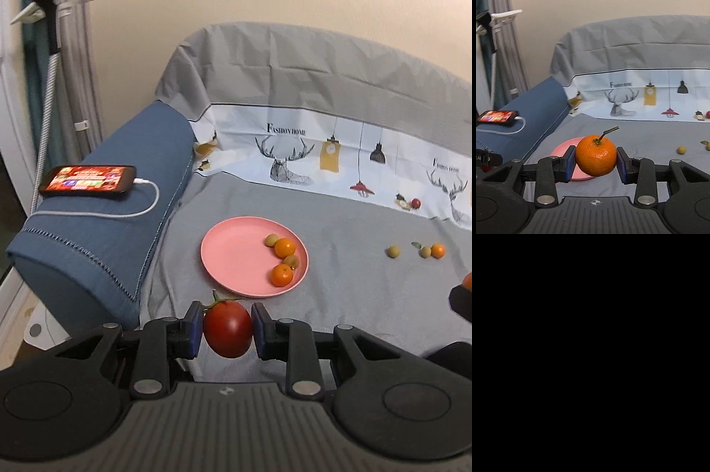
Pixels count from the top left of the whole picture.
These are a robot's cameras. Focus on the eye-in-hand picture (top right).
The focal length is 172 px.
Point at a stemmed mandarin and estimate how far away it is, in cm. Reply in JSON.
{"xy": [596, 155], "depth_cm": 12.0}
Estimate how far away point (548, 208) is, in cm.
5.1
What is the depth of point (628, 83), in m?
0.83
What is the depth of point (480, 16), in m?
0.66
